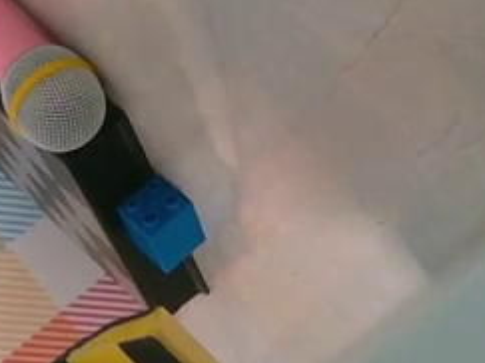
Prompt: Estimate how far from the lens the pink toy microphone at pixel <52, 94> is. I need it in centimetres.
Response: The pink toy microphone at pixel <52, 94> sits about 39.6cm away.

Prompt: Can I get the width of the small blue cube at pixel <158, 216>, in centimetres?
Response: That'd be about 4.9cm.

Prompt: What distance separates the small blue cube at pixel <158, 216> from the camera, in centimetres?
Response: Estimated at 43.5cm.

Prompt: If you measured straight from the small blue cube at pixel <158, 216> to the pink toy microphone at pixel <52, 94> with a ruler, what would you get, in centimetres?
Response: Close to 9.1cm.

